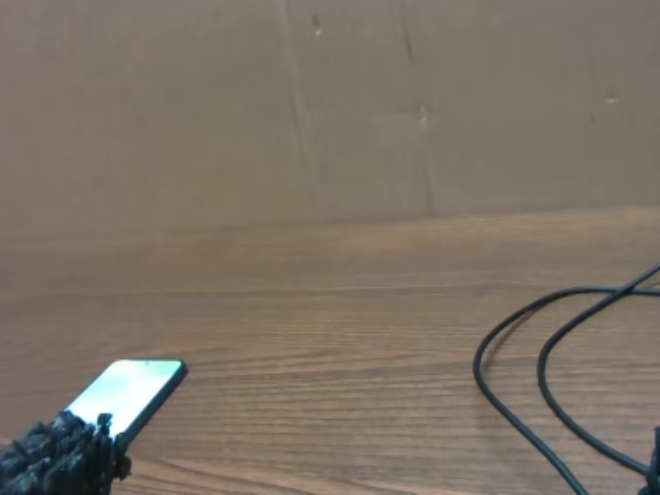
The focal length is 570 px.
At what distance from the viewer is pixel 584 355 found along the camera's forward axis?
0.377 meters

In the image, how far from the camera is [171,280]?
65.3 cm

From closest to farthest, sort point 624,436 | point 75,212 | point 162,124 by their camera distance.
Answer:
point 624,436
point 162,124
point 75,212

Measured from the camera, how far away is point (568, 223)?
21.91 inches

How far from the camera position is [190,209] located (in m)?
0.778

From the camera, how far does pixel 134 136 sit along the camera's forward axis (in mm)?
760

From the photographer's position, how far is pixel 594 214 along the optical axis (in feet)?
1.835

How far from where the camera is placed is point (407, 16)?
1.853 feet

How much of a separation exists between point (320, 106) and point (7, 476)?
59.9 cm

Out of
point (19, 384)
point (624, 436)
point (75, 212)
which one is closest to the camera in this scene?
point (624, 436)

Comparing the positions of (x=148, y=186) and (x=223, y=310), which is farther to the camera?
(x=148, y=186)

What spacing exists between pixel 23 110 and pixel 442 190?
0.587m

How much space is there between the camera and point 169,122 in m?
0.731

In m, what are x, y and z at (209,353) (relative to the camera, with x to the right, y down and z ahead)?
(-0.101, 0.090, 0.493)

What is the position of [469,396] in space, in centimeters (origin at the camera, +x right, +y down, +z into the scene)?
(9.3, 9.9, 36.9)

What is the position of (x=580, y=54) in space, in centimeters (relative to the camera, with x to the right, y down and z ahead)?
(24.2, -18.6, 51.8)

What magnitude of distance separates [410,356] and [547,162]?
28.5 centimetres

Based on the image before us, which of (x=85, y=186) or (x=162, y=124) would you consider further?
(x=85, y=186)

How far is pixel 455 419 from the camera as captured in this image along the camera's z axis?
354mm

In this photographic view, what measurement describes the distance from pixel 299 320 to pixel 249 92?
11.87 inches

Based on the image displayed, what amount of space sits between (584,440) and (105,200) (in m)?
0.717

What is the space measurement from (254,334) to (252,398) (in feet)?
0.293

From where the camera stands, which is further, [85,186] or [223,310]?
[85,186]
